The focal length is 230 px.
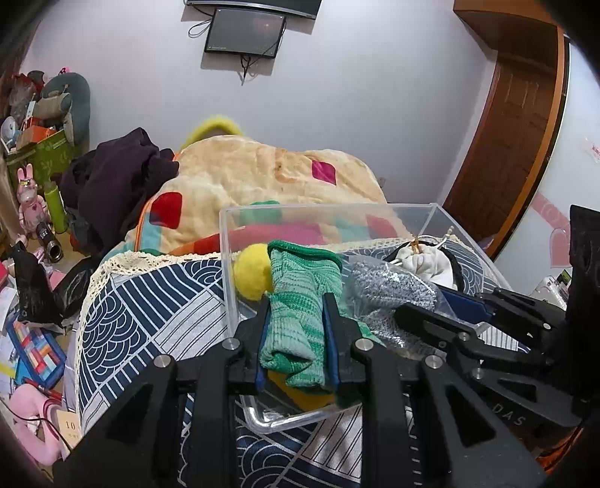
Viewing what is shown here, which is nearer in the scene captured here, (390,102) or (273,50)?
(273,50)

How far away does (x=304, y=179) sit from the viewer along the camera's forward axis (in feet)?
2.006

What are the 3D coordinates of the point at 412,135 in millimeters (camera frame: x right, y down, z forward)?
(898, -860, 1556)

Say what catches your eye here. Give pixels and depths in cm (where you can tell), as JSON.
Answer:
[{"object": "yellow pom-pom", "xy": [251, 274], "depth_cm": 17.8}, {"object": "clear bag", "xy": [390, 285]}, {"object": "green knitted glove", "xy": [300, 300], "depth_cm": 10.6}, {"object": "wooden door", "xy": [518, 113]}, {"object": "white drawstring pouch", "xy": [420, 259], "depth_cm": 17.0}, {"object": "clear plastic box", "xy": [431, 209]}]

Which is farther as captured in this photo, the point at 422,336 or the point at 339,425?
the point at 339,425

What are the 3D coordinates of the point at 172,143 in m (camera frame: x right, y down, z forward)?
(-0.791, -0.608, 1.169)

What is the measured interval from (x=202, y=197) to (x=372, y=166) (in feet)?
4.940

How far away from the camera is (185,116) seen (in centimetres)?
109.0

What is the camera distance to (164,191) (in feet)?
1.532

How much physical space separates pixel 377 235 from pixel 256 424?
231mm

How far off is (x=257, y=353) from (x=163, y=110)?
1.474 metres

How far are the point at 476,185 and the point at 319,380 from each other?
233.3 centimetres

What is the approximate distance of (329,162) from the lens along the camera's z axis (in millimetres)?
712

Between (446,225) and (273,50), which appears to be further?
(273,50)

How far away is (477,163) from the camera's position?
5.205 ft

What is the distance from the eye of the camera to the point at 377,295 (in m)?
0.135

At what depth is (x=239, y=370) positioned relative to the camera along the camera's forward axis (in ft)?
0.227

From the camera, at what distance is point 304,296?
109 mm
